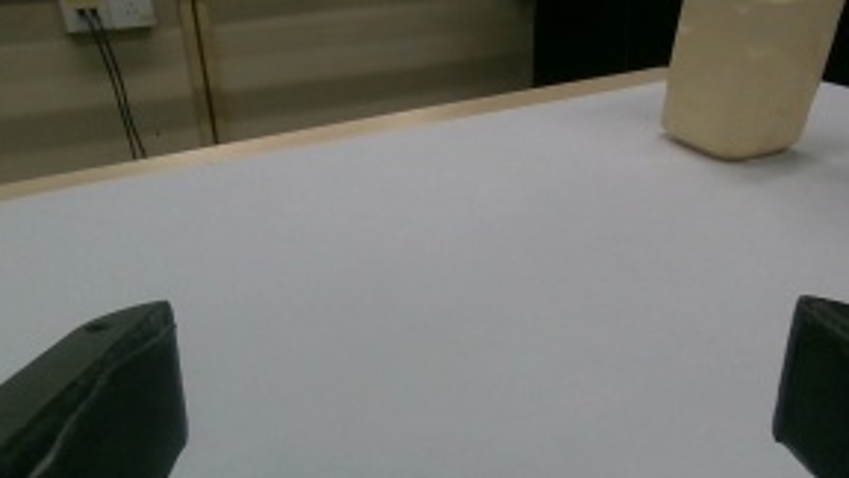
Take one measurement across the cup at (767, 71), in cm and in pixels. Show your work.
Physical size ≈ 10.1 cm
Opposite edges: (672, 51), (819, 83)
Apparent size = √((819 − 672)² + (83 − 51)²) = 150 px
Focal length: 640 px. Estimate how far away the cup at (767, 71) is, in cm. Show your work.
Distance from the camera = focal length × physical size ÷ apparent size = 640 × 10.1 ÷ 150 = 43.1 cm
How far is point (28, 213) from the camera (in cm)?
38.1
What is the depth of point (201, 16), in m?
1.378
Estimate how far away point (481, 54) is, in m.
1.800
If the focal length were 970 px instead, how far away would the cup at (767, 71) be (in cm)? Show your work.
Distance from the camera = focal length × physical size ÷ apparent size = 970 × 10.1 ÷ 150 = 65.3 cm
